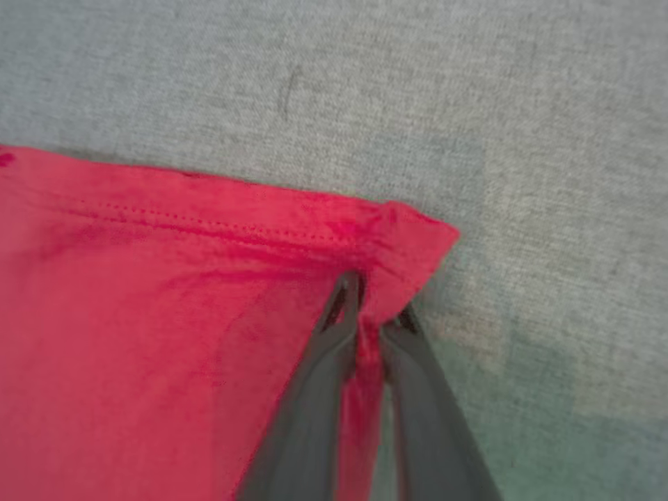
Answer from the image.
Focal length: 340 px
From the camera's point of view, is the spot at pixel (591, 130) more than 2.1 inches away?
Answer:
yep
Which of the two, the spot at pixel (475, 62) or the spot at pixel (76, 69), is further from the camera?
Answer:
spot at pixel (76, 69)
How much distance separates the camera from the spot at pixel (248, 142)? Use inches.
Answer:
5.2
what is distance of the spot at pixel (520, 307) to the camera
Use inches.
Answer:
4.3
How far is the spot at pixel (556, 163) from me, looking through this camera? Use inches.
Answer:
4.1
